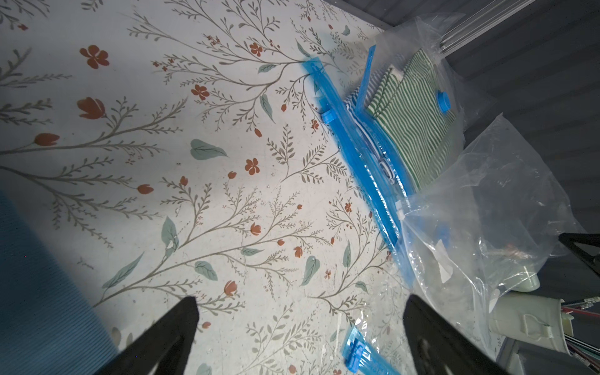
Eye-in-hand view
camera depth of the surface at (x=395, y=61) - 384 millimeters.
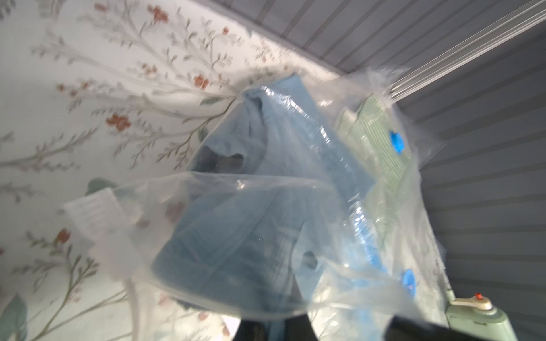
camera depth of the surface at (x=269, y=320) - 66 millimeters.
